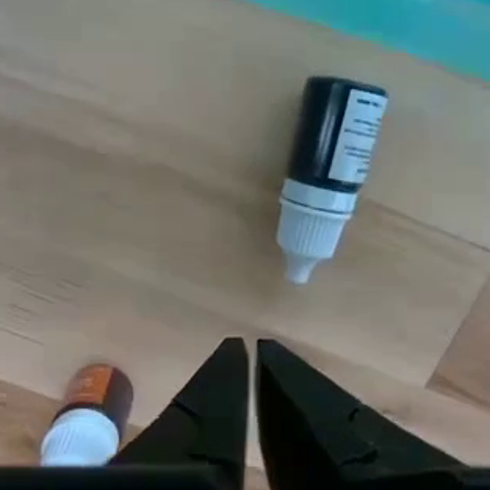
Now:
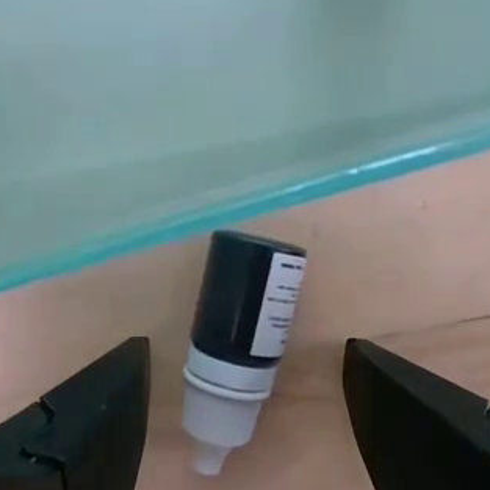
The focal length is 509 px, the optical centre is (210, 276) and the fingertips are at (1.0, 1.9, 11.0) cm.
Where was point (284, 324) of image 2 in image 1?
[361, 154]
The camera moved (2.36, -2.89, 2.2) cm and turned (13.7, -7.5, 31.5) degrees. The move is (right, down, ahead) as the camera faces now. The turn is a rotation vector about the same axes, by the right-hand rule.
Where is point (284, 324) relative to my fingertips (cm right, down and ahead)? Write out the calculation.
Match in image 1: (361, 154)
Lens distortion: small
Corrected for the turn = (361, 154) rotated by (-13.7, 7.5, -31.5) degrees = (370, 192)
Shift in y = 192 - 324 = -132 px
Pixels from centre = 192 - 276 = -84 px
Depth = (focal length * move down - pixels from centre * move ahead) / shift = (509 * (-2.89) - (-84) * 2.2) / (-132) = (-1471.01 - (-184.8)) / (-132) = -1286.21 / (-132) = 9.7 cm
Right of the camera = (x - centre x) * depth / focal length = (284 - 210) * 9.7 / 509 = 1.4 cm
Down from the camera = (y - centre y) * depth / focal length = (324 - 276) * 9.7 / 509 = 0.9 cm
From the fingertips = (right, down, depth) - fingertips = (1.4, 0.9, 9.7) - (1.0, 1.9, 11.0) = (0.4, -1.0, -1.3) cm
Would the fingertips close on that exact spot? maybe
